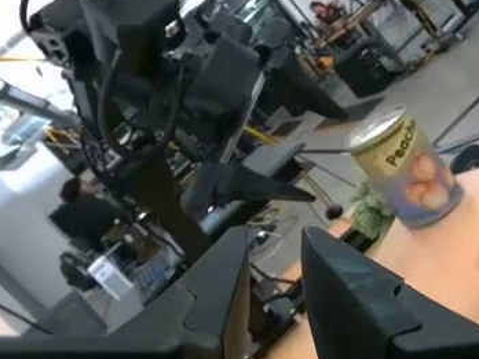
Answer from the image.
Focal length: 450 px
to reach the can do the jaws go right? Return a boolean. True
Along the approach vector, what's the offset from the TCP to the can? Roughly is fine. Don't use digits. Twenty-eight centimetres
